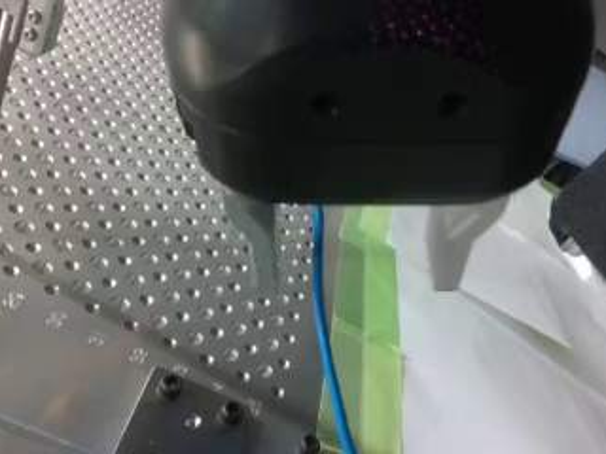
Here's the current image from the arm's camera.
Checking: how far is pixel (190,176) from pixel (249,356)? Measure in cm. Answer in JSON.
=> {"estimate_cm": 15.3}
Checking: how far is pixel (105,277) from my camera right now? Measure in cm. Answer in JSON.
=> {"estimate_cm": 29.5}
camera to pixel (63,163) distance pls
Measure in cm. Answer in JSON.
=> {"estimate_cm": 34.7}
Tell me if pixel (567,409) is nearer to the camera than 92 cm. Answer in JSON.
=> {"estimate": true}
